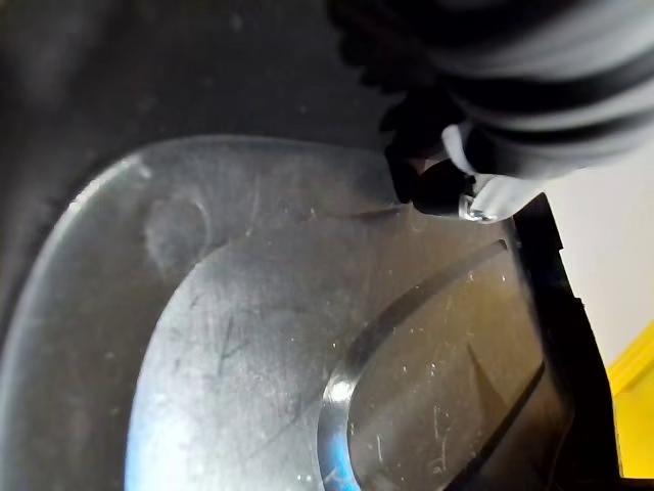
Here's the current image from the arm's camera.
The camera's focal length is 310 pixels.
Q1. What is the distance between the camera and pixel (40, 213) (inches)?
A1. 3.5 in

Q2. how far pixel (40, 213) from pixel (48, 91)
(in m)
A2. 0.034 m

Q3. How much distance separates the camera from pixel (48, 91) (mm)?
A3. 78 mm

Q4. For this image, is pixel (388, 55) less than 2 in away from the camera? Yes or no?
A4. No

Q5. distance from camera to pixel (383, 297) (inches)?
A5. 4.8 in

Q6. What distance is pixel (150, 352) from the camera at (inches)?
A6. 3.7 in

